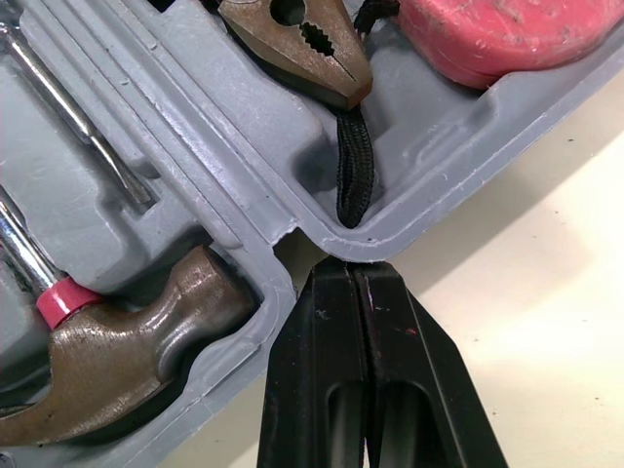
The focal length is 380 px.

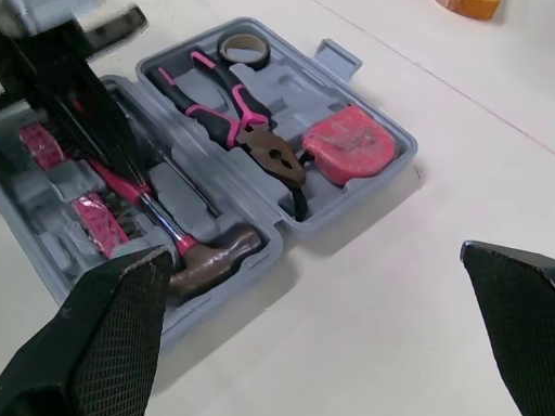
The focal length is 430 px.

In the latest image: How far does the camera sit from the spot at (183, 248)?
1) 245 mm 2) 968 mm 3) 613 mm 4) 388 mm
1
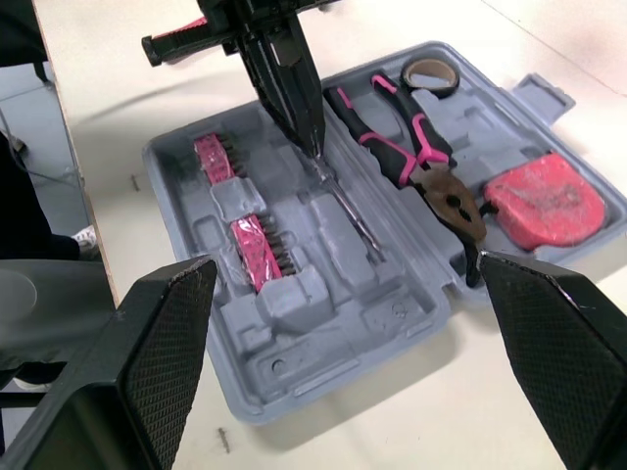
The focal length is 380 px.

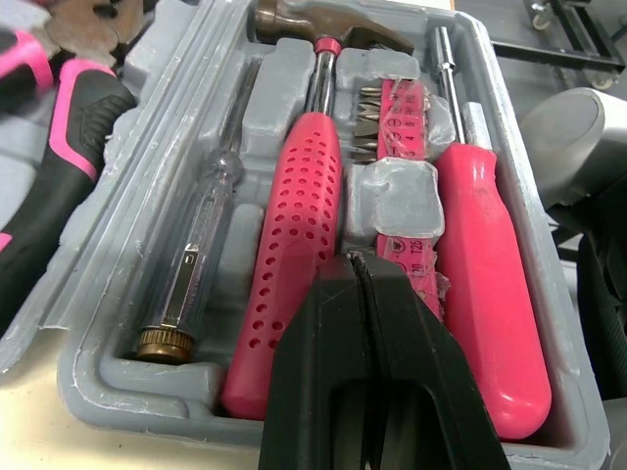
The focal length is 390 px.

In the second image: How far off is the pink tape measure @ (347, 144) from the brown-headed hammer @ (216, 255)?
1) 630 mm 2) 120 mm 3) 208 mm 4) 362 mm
2
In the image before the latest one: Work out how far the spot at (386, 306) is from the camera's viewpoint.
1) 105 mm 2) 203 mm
2
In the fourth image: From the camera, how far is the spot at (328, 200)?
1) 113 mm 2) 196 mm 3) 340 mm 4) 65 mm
1
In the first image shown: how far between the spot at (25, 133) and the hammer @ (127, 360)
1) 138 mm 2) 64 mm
2
